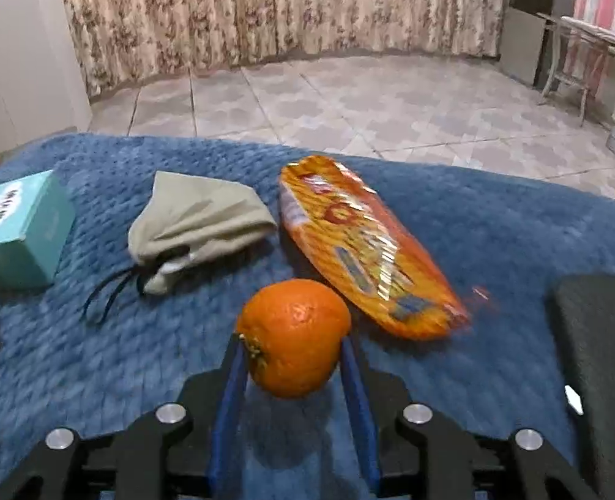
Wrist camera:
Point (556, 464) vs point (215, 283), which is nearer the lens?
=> Point (556, 464)
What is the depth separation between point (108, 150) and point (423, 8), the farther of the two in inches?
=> 68.1 in
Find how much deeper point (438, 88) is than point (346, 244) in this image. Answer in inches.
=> 64.8 in
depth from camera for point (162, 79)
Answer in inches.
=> 77.9 in
